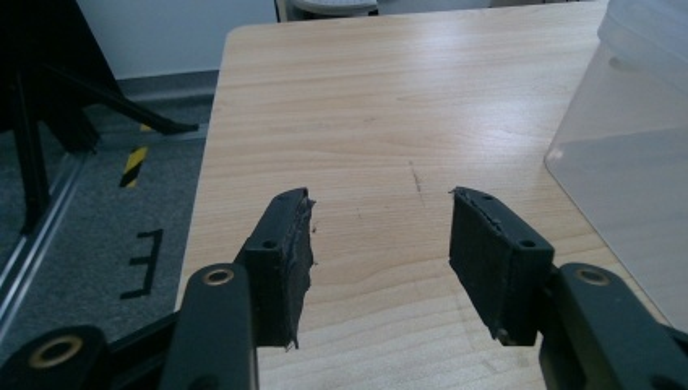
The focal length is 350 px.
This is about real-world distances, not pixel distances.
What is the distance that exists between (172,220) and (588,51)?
981mm

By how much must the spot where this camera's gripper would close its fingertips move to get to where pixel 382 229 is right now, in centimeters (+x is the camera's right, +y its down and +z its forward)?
(1.3, 1.5, 10.1)

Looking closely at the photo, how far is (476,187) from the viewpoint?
0.235 metres

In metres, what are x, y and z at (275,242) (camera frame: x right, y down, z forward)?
(-0.014, 0.010, 0.074)

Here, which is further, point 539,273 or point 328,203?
point 328,203

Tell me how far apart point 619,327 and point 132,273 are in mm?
1005

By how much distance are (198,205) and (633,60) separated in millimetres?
255

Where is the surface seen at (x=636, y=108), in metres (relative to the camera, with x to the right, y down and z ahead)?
(0.147, -0.043, 0.174)

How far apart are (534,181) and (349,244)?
0.447 feet

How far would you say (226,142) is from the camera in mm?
271

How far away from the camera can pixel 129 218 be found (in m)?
0.983

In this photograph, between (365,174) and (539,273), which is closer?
(539,273)

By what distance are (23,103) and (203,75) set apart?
0.572 metres

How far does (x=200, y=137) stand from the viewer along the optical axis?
121.7cm

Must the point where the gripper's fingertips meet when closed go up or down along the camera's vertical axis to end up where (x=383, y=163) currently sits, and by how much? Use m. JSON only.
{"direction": "up", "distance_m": 0.028}

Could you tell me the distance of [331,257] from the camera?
0.201 m

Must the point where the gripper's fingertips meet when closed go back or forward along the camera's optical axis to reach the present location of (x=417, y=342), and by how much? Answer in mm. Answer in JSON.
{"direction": "forward", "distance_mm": 56}

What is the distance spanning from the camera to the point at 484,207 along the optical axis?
88 millimetres

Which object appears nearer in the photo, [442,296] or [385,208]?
[442,296]

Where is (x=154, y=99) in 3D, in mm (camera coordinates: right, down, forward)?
(-744, -370, 1381)

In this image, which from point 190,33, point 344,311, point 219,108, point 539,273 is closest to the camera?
point 539,273

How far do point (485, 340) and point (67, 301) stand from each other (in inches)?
38.79

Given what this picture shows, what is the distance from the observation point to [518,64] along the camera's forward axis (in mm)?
346

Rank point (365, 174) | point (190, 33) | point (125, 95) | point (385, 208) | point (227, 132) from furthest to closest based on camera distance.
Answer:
point (125, 95) > point (190, 33) > point (227, 132) > point (365, 174) > point (385, 208)

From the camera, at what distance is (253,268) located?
7.2 centimetres

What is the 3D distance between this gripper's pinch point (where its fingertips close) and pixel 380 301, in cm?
8.7

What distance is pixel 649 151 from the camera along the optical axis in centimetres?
17.1
